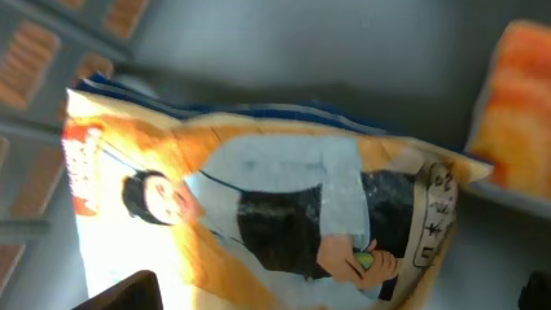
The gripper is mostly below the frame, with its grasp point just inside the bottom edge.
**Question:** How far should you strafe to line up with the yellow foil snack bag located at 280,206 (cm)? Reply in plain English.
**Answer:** For the fingers to line up with the yellow foil snack bag located at 280,206, the hand should shift 1.2 cm to the left.

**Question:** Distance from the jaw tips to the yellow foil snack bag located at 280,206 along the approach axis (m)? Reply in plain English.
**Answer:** Counting only the direction the gripper points, the yellow foil snack bag located at 280,206 is ahead of the jaw tips by 0.011 m.

